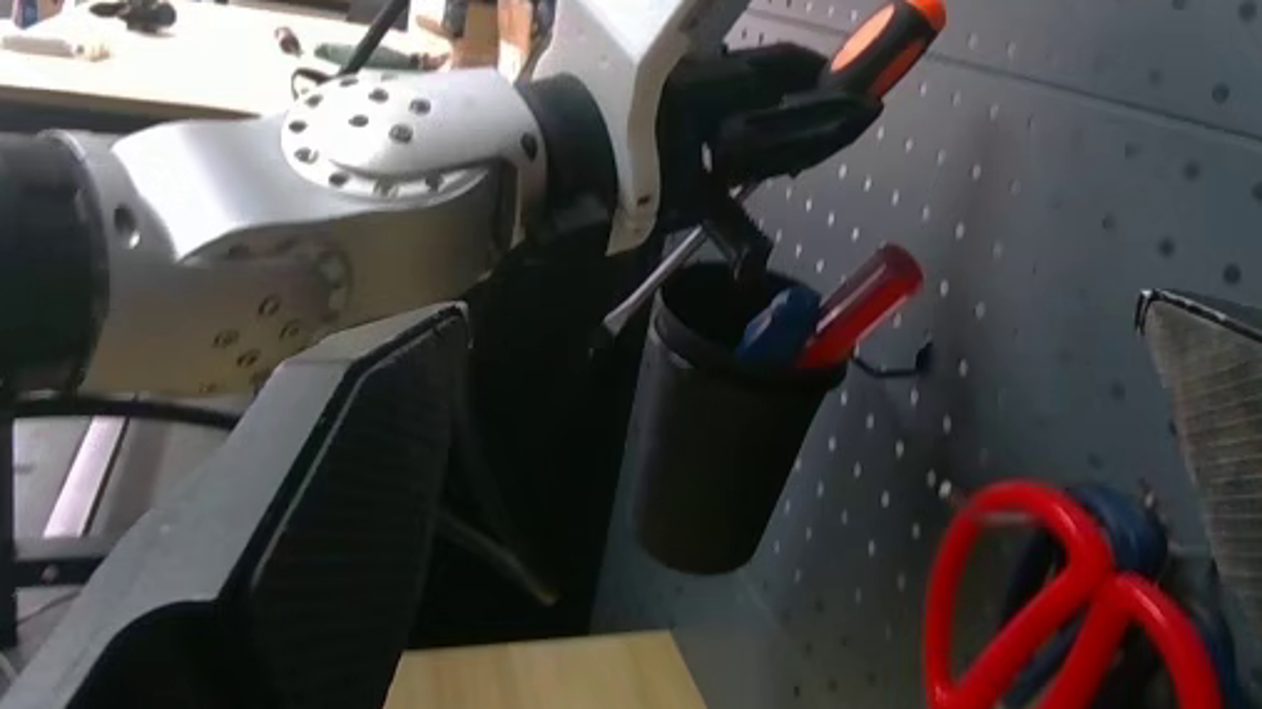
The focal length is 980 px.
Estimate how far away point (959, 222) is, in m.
0.37
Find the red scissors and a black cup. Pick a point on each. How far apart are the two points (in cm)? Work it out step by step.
Red scissors: pixel (1111, 603), depth: about 24.9 cm
Black cup: pixel (718, 471), depth: about 38.2 cm
Gap across the image: about 10.1 cm
Depth gap = 38.2 - 24.9 = 13.3 cm
Straight-line distance = sqrt(gap across the image^2 + depth gap^2) = sqrt(10.1^2 + 13.3^2) = 16.7 cm
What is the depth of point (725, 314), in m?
0.40
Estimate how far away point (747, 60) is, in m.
0.32
